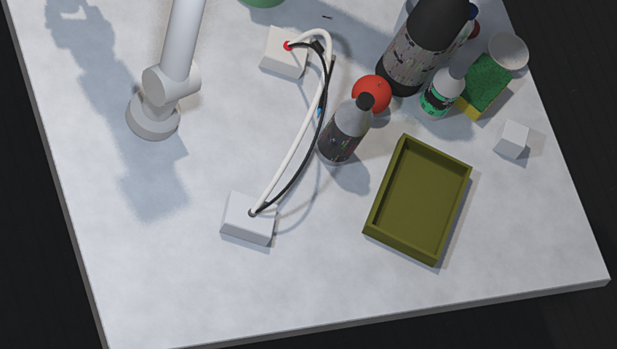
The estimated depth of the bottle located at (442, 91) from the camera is 4.13 m.
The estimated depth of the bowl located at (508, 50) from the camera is 4.33 m.
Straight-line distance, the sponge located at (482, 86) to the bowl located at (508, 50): 0.13 m.
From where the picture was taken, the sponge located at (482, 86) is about 4.23 m away.
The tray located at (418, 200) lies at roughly 4.11 m from the camera.
